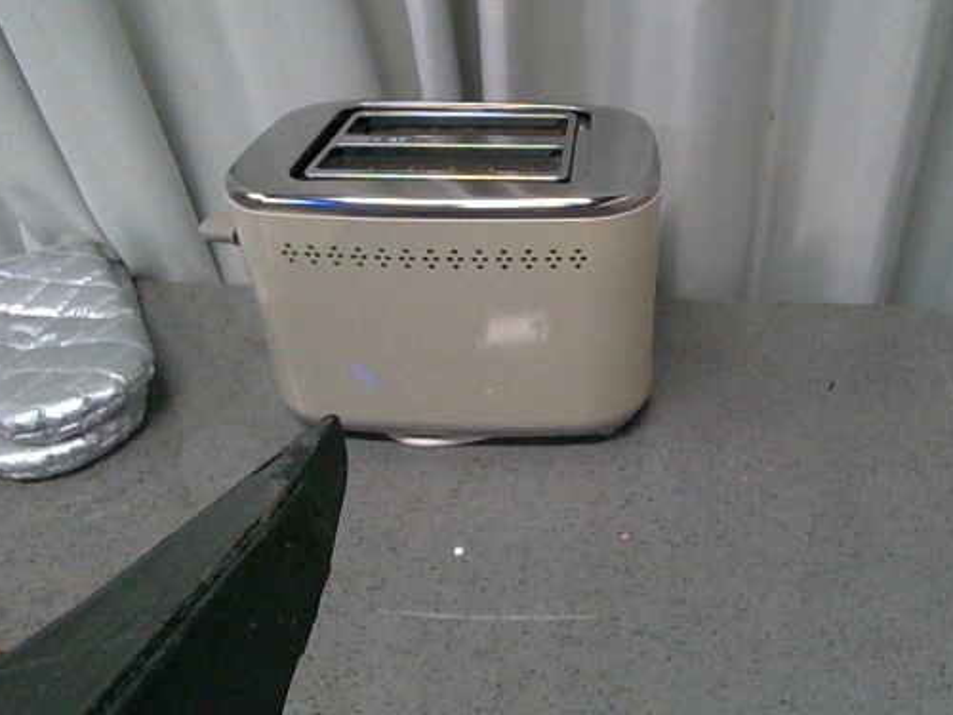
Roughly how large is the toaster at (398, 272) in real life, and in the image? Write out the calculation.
Physical size ≈ 23.5 cm
Endpoints: (248, 270), (655, 276)
Size in pixels = √((655 − 248)² + (276 − 270)²) = 407 px
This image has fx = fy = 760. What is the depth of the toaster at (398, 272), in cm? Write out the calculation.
Depth = focal length × physical size ÷ size in pixels = 760 × 23.5 ÷ 407 = 43.9 cm
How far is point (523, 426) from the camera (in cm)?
47.8
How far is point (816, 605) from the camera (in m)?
0.395
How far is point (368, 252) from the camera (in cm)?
41.4
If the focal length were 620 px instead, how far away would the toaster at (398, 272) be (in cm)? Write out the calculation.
Depth = focal length × physical size ÷ size in pixels = 620 × 23.5 ÷ 407 = 35.8 cm
